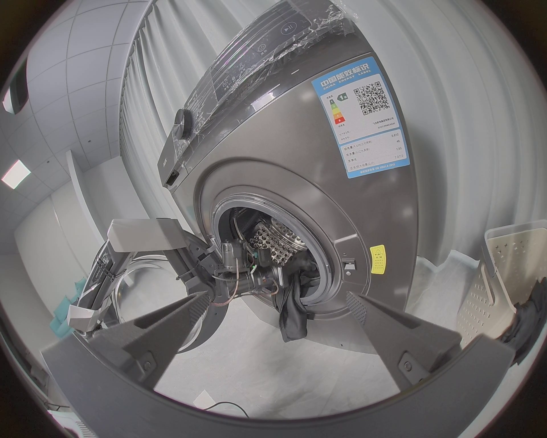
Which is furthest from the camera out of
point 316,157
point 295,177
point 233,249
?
point 233,249

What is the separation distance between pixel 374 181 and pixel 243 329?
85.9cm

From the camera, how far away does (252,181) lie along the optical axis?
0.765 ft

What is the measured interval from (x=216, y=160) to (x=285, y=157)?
0.135m

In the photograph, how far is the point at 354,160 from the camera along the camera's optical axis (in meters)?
0.136

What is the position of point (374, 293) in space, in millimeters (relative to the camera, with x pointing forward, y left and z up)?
(208, -174, -130)

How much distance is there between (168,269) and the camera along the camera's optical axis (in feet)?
1.118

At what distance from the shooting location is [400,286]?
17.3 cm

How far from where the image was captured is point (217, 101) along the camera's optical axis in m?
0.166

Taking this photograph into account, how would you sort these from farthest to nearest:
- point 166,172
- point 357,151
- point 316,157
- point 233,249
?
point 166,172 → point 233,249 → point 316,157 → point 357,151

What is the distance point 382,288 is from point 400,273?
0.044 meters

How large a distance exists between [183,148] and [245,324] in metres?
0.839

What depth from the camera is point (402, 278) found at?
0.544 feet

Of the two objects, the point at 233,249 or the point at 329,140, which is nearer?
the point at 329,140

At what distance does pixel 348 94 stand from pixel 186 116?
25.9 centimetres

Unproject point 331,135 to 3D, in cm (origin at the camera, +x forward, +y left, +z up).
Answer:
(13.5, -5.9, 8.7)

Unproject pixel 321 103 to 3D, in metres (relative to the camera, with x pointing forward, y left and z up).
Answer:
(0.121, -0.047, 0.116)

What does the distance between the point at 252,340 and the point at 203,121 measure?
0.837m

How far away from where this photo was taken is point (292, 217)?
22.9cm

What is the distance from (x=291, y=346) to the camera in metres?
0.499

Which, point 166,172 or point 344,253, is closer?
point 344,253

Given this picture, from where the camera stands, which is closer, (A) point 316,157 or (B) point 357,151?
(B) point 357,151

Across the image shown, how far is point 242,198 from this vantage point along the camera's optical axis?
10.51 inches
